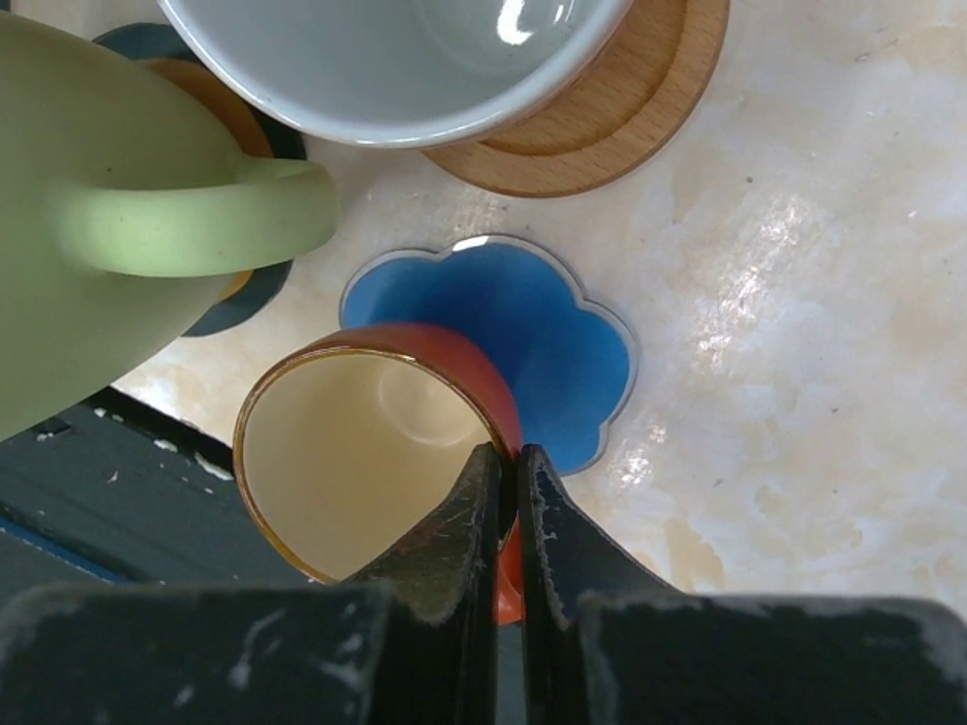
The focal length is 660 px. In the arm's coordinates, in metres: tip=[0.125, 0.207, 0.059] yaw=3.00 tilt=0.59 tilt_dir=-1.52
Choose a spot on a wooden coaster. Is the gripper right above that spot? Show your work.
Wooden coaster: pixel (612, 120)
Going straight down, the gripper lands at: (536, 391)
Offset right in the image ≈ 0.020 m
Offset up in the image ≈ 0.075 m
Image right, in the arm's axes = (cos(yaw), sin(yaw)) = (cos(3.00), sin(3.00)) = (-0.990, 0.141)
Image up, in the arm's axes = (-sin(yaw), cos(yaw)) = (-0.141, -0.990)
Move = offset right · image right + offset up · image up = 0.020 · (-0.990, 0.141) + 0.075 · (-0.141, -0.990) = (-0.030, -0.071) m
New position = tip + move = (0.125, 0.207) + (-0.030, -0.071) = (0.095, 0.136) m
Length of the move = √((-0.030)² + (-0.071)²) = 0.077 m
Lined up (within 0.02 m)? 0.077 ≥ 0.02, so no
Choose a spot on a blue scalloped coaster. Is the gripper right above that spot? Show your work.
Blue scalloped coaster: pixel (488, 287)
Going straight down, the gripper lands at: (536, 391)
Offset right in the image ≈ -0.013 m
Offset up in the image ≈ 0.030 m
Image right, in the arm's axes = (cos(yaw), sin(yaw)) = (cos(3.00), sin(3.00)) = (-0.990, 0.141)
Image up, in the arm's axes = (-sin(yaw), cos(yaw)) = (-0.141, -0.990)
Move = offset right · image right + offset up · image up = -0.013 · (-0.990, 0.141) + 0.030 · (-0.141, -0.990) = (0.009, -0.032) m
New position = tip + move = (0.125, 0.207) + (0.009, -0.032) = (0.134, 0.175) m
Length of the move = √(0.009² + (-0.032)²) = 0.033 m
Lined up (within 0.02 m)? 0.033 ≥ 0.02, so no
